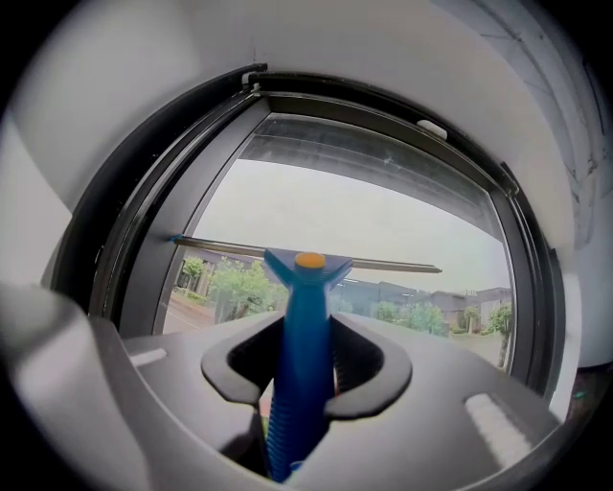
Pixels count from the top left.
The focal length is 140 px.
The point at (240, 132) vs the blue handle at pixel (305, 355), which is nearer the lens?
the blue handle at pixel (305, 355)
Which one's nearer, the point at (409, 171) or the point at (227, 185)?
the point at (227, 185)
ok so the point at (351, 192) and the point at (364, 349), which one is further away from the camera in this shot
the point at (351, 192)
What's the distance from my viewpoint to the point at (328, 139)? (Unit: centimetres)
27.5 cm
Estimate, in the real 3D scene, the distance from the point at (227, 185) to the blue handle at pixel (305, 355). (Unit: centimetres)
26.5 cm
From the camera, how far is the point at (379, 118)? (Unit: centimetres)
23.8 cm
